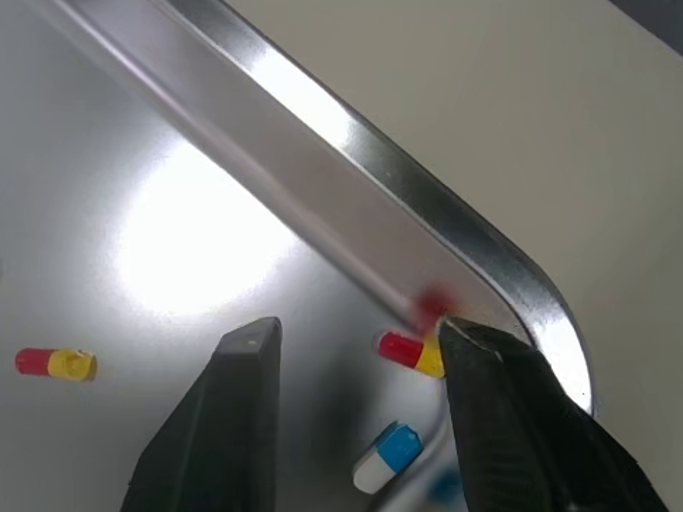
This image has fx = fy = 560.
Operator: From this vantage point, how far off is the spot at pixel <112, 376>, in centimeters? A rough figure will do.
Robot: 15 cm
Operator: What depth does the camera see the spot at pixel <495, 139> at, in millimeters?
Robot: 162 mm
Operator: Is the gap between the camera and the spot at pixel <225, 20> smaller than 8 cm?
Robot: nope
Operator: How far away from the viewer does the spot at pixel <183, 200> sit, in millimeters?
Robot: 156 mm
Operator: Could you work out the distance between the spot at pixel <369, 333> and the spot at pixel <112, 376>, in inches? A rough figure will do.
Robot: 3 in
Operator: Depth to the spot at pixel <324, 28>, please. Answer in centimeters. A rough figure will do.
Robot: 16 cm
